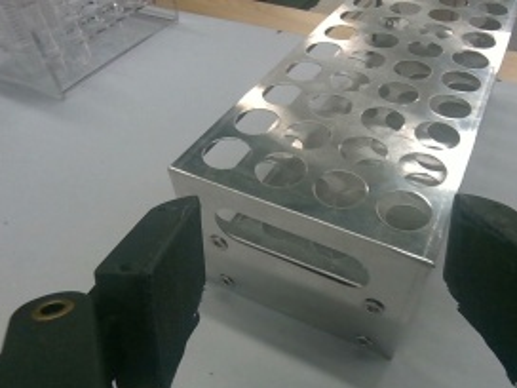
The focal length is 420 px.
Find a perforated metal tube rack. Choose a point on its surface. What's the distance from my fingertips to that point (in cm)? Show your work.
Where the fingertips would meet: at (328, 252), depth ~ 11.2 cm
Perforated metal tube rack: at (322, 172), depth ~ 15.3 cm
Forward = object depth - fingertip depth = 15.3 - 11.2 = 4.1 cm
Right of the fingertips ~ 0.1 cm
Down from the fingertips ~ -2.7 cm
Straight-line distance = sqrt(forward**2 + right**2 + down**2) = sqrt(4.1**2 + 0.1**2 + (-2.7)**2) = 4.9 cm
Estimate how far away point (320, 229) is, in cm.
14.1
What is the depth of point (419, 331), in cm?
19.3
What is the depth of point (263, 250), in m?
0.171
